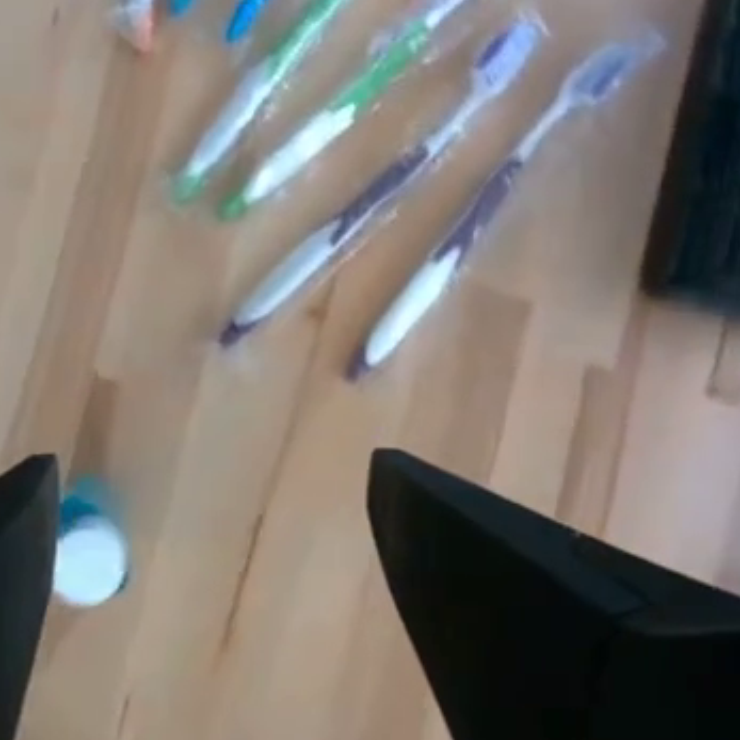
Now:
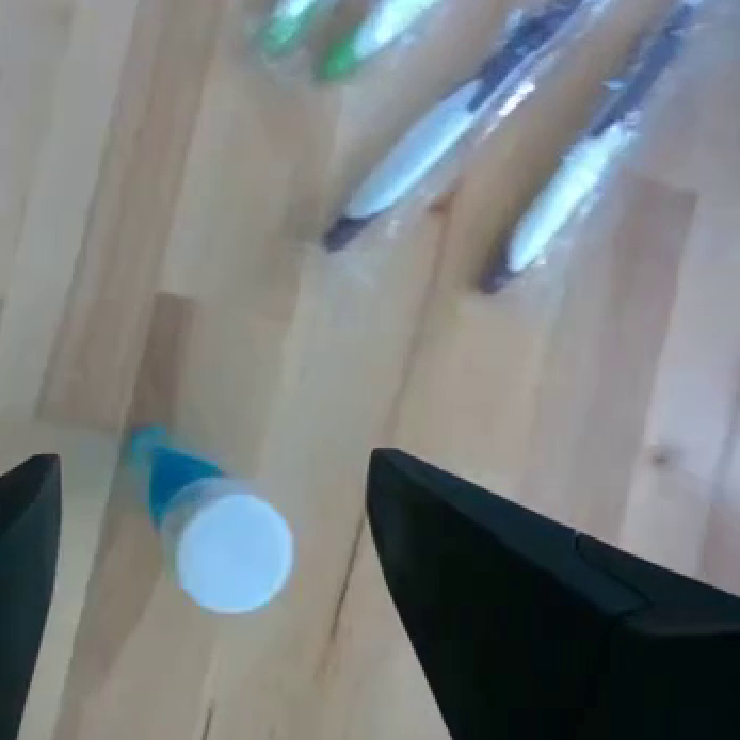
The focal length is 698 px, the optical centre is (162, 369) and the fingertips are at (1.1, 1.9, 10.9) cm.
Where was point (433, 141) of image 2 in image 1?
[302, 266]
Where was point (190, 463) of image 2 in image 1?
[116, 508]
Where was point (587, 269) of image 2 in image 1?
[436, 362]
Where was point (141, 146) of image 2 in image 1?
[82, 270]
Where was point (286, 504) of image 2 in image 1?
[190, 541]
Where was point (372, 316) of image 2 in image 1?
[257, 398]
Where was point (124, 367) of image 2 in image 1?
[68, 430]
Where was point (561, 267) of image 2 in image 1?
[411, 361]
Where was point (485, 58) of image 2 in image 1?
[348, 202]
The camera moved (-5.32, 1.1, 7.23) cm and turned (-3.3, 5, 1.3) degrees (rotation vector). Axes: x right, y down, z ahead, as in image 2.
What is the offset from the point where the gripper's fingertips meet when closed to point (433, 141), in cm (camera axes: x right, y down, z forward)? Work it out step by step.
Same point in image 1: (302, 266)
Lens distortion: small
Without the rotation = (302, 266) rotated by (3.3, -5, -1.3) degrees = (238, 224)
Shift in x = 238 − 433 = -195 px
Pixels from centre = 238 − 162 = 76 px
Depth = (focal length × move right − pixels from centre × move ahead) ÷ shift = (698 × (-5.32) − 76 × 7.23) ÷ (-195) = (-3713.36 − 549.48) ÷ (-195) = -4262.84 ÷ (-195) = 21.9 cm
Right of the camera ≈ 8.6 cm
Down from the camera ≈ -7.2 cm
Offset = (right, down, depth) − fingertips = (8.6, -7.2, 21.9) − (1.1, 1.9, 10.9) = (7.5, -9.1, 11.0) cm
Would closing now pinch that exact spot? no
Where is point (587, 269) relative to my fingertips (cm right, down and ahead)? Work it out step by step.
Same point in image 1: (436, 362)
Lens distortion: small
Without the rotation = (436, 362) rotated by (3.3, -5, -1.3) degrees = (368, 317)
Shift in x = 368 − 587 = -219 px
Pixels from centre = 368 − 162 = 206 px
Depth = (focal length × move right − pixels from centre × move ahead) ÷ shift = (698 × (-5.32) − 206 × 7.23) ÷ (-219) = (-3713.36 − 1489.38) ÷ (-219) = -5202.74 ÷ (-219) = 23.8 cm
Right of the camera ≈ 14.7 cm
Down from the camera ≈ -3.4 cm
Offset = (right, down, depth) − fingertips = (14.7, -3.4, 23.8) − (1.1, 1.9, 10.9) = (13.6, -5.3, 12.9) cm
Would closing now pinch that exact spot? no
